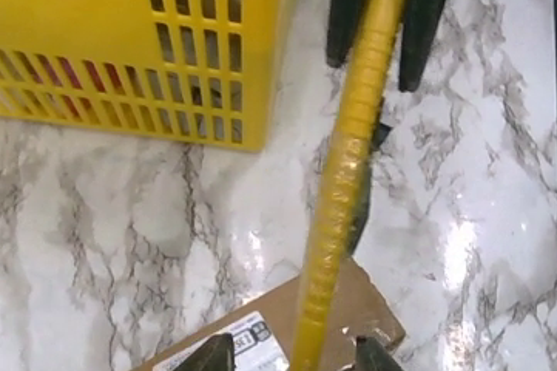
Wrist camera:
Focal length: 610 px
> From the fingertips, how far forward (along the gripper axis) is the knife @ (343, 175)?
[A] 4.4 cm
[B] 2.8 cm
B
> How much space is there between your fingertips and the yellow plastic basket @ (53, 65)?
[A] 67.5 cm
[B] 226.3 cm
[C] 123.5 cm
[D] 36.8 cm
D
> Is the knife @ (343, 175) left or right of the robot hand?
[A] right
[B] left
A
